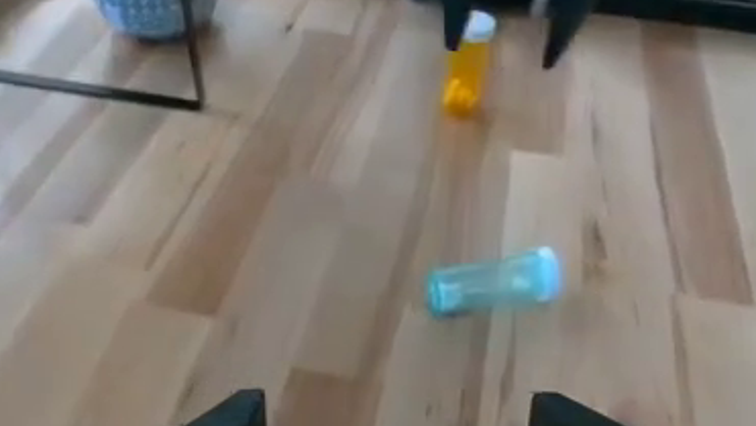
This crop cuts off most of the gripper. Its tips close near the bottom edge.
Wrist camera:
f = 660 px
the orange bottle near x=469, y=60 offset from gripper (L/R)	63 mm to the right
distance camera to the orange bottle near x=469, y=60	412 mm
